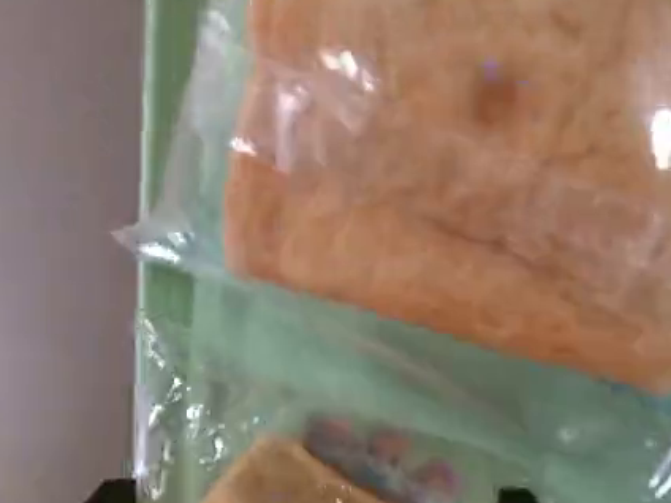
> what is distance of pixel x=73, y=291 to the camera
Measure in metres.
About 0.182 metres.
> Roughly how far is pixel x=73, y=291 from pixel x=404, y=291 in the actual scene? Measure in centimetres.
Close to 10.4 centimetres.
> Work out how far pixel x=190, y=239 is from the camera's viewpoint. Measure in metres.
0.160 metres from the camera.
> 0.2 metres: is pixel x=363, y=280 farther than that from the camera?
no
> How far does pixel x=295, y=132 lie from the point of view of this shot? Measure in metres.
Around 0.132 metres.
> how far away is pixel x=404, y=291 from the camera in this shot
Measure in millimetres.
The camera is 134 millimetres from pixel x=404, y=291.
